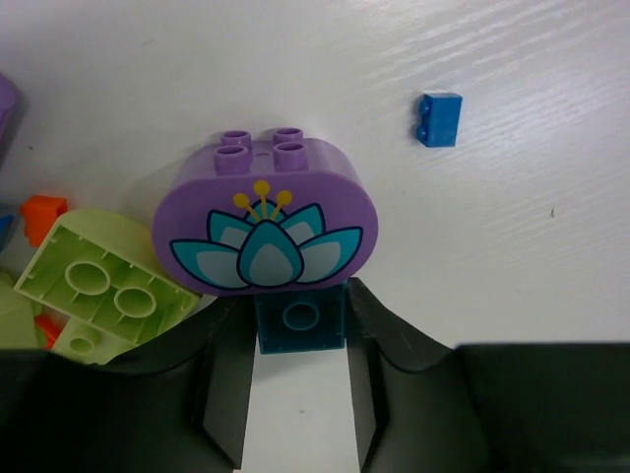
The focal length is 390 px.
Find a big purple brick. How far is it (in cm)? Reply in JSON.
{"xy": [261, 211], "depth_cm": 10.1}
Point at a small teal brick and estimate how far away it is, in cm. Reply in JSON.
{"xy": [300, 319], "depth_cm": 12.9}
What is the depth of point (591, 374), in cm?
3.2
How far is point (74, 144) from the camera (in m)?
0.12
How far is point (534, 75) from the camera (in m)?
0.12
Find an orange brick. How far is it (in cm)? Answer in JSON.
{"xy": [42, 216], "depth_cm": 12.1}
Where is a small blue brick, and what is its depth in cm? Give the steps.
Location: (440, 118)
Endpoints: (439, 93), (439, 147)
Apparent size = 147 - 93 = 54 px
Actual size ≈ 1.7 cm
Depth = focal length × actual size / apparent size = 390 × 1.7 / 54 = 12.3 cm
